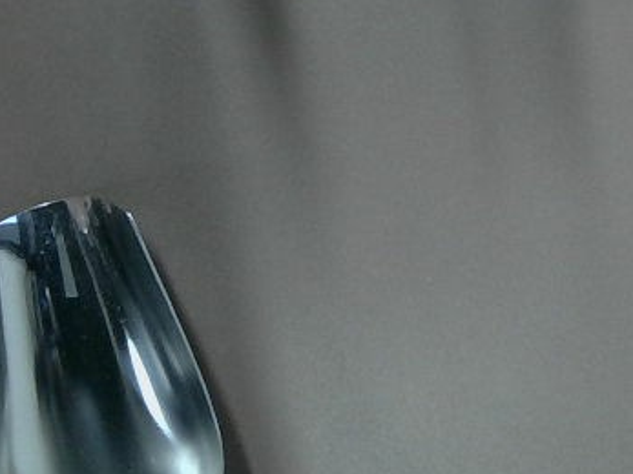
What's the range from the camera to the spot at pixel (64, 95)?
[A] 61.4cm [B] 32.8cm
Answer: B
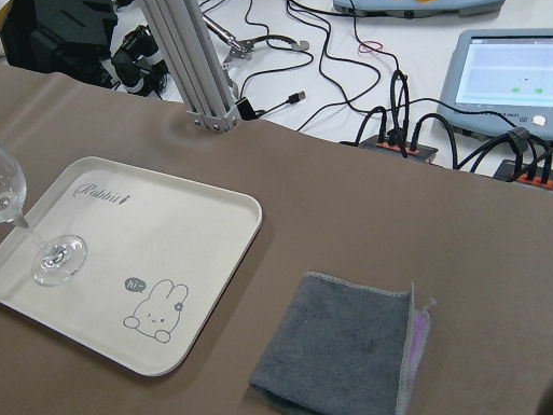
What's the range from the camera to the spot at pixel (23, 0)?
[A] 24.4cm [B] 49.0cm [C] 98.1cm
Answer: C
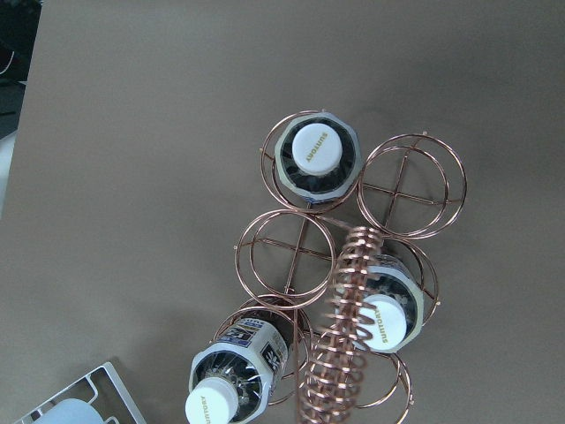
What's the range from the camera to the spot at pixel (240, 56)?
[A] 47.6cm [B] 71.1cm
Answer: A
